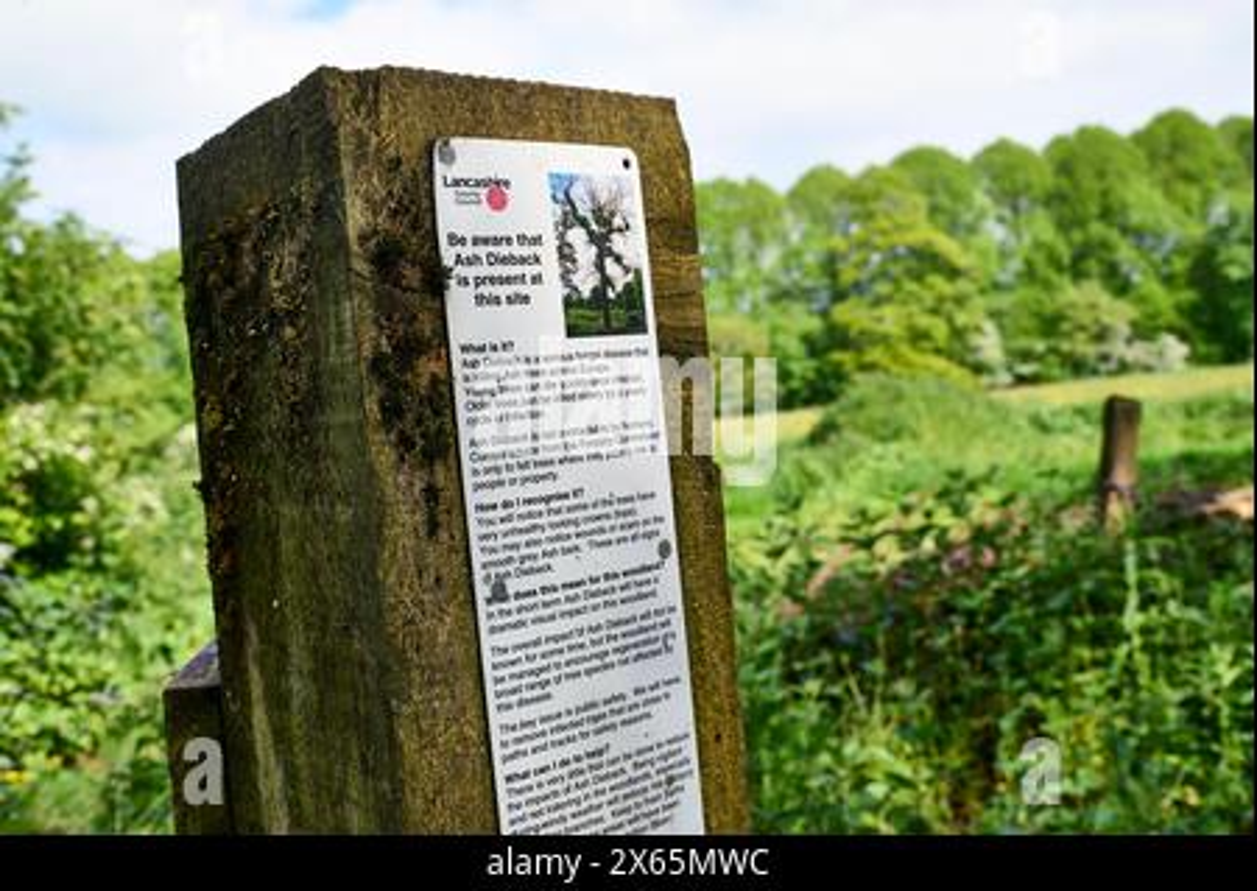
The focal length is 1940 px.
From the weathered wooden post seen at (412, 470) to the white paper notice seen at (568, 487) it is 63 mm.
The true width of the white paper notice is 69 mm.
The width of the weathered wooden post seen at (412, 470) is 167 mm.
The distance from the camera to the weathered wooden post seen at (412, 470) is 625 mm.
The white paper notice appears at a camera distance of 663 mm.
